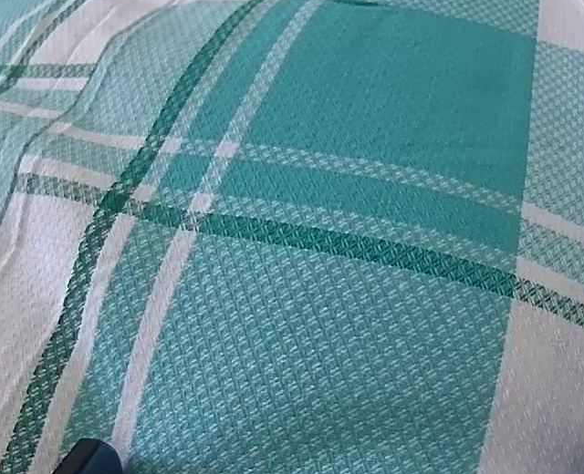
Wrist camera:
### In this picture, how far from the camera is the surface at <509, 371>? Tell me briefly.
About 0.096 m from the camera.

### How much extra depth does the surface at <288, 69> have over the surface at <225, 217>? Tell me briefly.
0.030 m farther.

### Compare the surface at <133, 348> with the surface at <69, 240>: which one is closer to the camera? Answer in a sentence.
The nearer one is the surface at <133, 348>.

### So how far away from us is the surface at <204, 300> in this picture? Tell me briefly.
Around 0.115 m.

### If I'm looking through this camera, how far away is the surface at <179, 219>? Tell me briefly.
Somewhere near 0.129 m.

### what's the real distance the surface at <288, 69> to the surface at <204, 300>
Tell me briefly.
Just about 0.076 m.

